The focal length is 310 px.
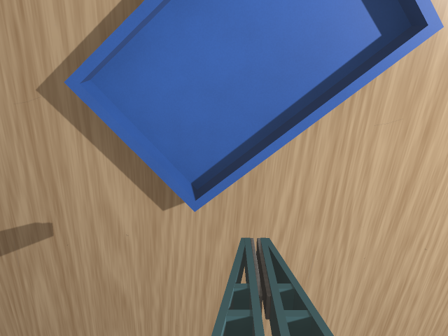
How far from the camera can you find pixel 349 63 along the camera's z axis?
165 millimetres

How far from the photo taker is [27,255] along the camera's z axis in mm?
216

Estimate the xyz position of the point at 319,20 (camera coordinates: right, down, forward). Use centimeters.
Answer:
(4.8, -7.4, 15.7)

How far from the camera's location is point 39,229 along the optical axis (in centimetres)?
20.7

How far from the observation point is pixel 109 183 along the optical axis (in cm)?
19.4

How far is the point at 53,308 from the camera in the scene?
0.235 m

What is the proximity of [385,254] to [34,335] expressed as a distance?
0.271m

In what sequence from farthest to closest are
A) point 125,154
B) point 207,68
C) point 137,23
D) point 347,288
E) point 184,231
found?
point 347,288 > point 184,231 > point 125,154 > point 207,68 > point 137,23

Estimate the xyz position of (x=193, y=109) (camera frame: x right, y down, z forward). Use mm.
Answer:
(-17, -32, 174)

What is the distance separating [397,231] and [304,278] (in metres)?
0.071

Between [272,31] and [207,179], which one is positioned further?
[207,179]

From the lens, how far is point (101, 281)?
22.5cm

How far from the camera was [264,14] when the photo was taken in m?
0.155

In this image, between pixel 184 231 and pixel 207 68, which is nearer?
pixel 207 68

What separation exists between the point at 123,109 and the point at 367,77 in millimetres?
128

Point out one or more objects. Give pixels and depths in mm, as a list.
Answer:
- tray (238, 77): 167 mm

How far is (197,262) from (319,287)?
3.62 inches

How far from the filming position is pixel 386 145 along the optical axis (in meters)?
0.186
